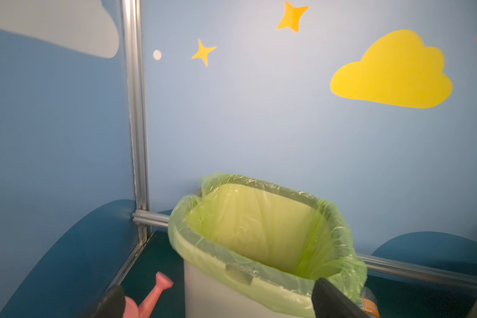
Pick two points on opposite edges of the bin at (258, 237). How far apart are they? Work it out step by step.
Real size ~ 22.9 cm
Edges: (178, 253), (355, 253)
Size in pixels = 355 - 178 = 177 px
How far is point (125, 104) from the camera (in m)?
0.48
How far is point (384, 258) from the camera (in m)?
0.59
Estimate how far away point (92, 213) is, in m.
0.43
